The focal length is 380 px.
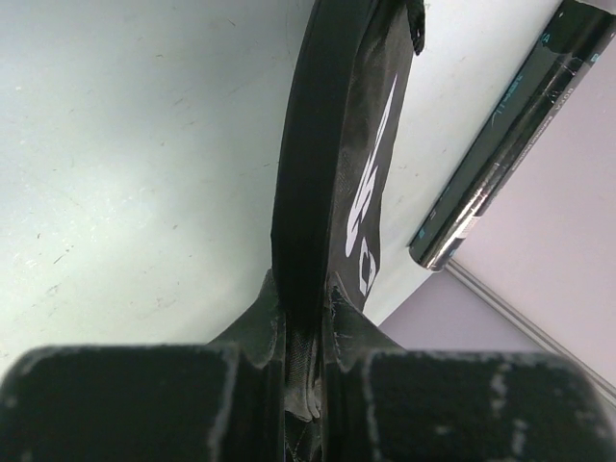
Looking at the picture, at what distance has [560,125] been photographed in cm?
55.6

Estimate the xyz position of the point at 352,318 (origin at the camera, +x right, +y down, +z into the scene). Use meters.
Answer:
(0.011, 0.022, 0.099)

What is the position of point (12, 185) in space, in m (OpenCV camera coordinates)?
(-0.125, -0.020, 0.156)

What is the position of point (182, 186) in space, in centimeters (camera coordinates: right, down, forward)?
(-7.5, -2.8, 21.7)

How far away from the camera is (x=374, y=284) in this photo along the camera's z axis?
661mm

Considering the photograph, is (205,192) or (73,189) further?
(205,192)

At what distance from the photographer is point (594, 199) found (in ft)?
1.93

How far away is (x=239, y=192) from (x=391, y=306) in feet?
2.37

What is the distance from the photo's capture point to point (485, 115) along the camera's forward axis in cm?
48.9

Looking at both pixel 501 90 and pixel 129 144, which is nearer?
pixel 129 144

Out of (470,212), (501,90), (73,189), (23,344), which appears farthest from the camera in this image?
(470,212)

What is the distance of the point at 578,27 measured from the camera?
1.338 ft

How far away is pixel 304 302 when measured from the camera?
112mm

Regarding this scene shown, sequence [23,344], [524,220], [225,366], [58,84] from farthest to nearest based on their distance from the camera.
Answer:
[524,220], [23,344], [58,84], [225,366]

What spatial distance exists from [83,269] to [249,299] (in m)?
0.18

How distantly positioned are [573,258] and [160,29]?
786mm

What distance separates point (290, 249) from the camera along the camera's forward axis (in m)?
0.12

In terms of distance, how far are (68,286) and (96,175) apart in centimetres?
7.4

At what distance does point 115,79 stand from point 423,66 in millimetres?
247

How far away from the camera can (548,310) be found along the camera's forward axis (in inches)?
33.59

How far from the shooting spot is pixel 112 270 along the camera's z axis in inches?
8.83

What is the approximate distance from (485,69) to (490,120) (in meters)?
0.12

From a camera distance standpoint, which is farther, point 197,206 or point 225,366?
point 197,206
